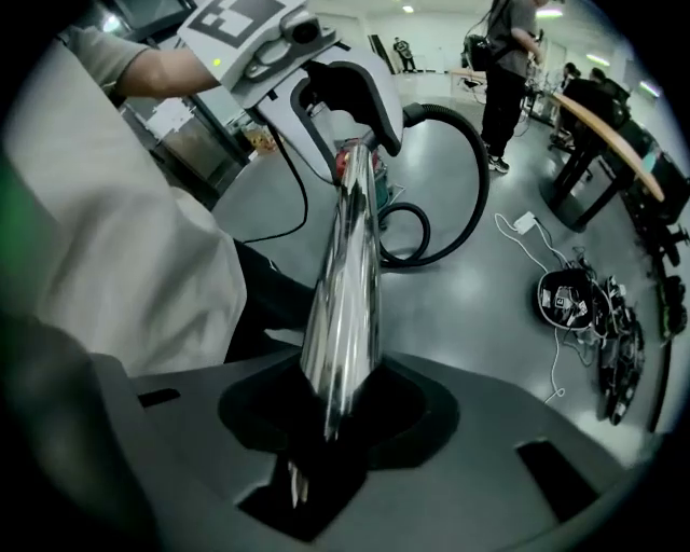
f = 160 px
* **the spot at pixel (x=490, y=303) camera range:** 68.4 cm
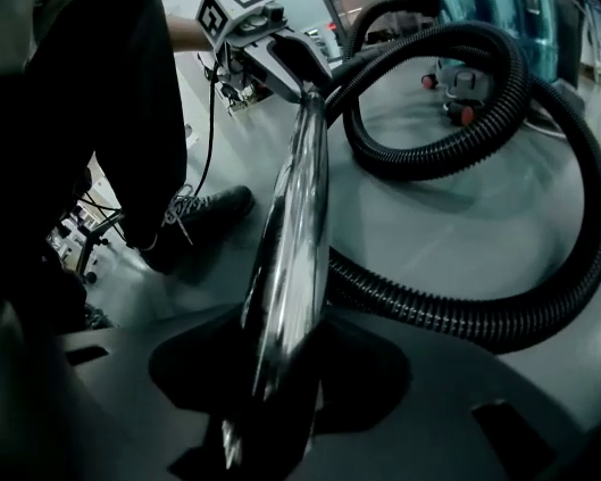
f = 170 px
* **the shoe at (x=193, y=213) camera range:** 26.6 cm
